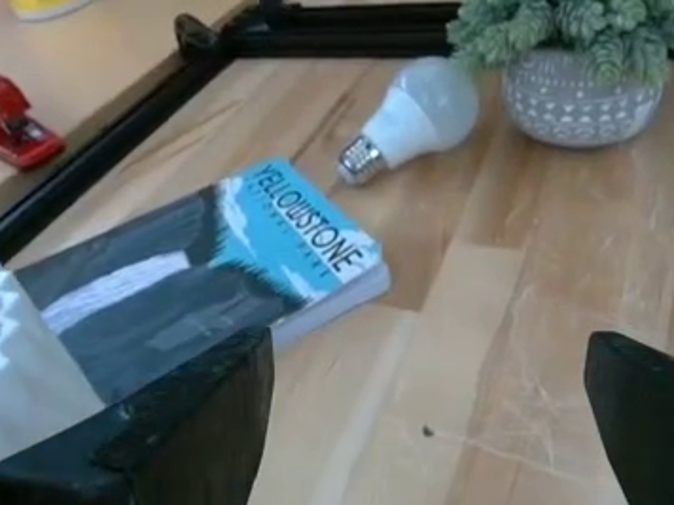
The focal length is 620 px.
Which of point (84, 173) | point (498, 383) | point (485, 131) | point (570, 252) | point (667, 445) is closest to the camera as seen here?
point (667, 445)

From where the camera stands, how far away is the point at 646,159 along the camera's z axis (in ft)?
1.13

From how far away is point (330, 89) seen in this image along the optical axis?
19.28 inches

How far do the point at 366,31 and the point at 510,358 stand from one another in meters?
0.36

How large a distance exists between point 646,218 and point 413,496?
7.41 inches

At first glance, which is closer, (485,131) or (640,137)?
(640,137)

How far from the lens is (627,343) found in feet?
0.32

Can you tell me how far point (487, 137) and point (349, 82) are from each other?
5.83 inches

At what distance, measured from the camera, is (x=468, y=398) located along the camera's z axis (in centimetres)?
24.8

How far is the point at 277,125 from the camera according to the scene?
46.1cm

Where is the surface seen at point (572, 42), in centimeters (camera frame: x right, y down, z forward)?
(11.9, -10.7, 30.6)

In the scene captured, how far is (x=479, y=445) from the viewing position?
0.23m

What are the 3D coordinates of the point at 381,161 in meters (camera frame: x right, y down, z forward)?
(0.027, -0.055, 0.370)

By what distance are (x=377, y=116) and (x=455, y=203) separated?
0.234 ft

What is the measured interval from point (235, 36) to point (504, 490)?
486mm

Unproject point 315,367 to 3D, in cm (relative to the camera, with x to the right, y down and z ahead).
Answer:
(-1.0, 5.2, 27.7)

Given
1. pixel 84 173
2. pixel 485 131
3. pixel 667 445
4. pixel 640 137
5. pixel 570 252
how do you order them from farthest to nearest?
1. pixel 84 173
2. pixel 485 131
3. pixel 640 137
4. pixel 570 252
5. pixel 667 445

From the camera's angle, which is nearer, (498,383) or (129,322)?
(498,383)

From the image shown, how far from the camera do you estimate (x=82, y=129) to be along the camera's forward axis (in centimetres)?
52.1

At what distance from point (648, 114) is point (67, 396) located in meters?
0.33

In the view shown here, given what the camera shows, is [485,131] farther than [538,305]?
Yes

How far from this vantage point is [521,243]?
31.2 centimetres

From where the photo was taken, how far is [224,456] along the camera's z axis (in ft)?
0.27
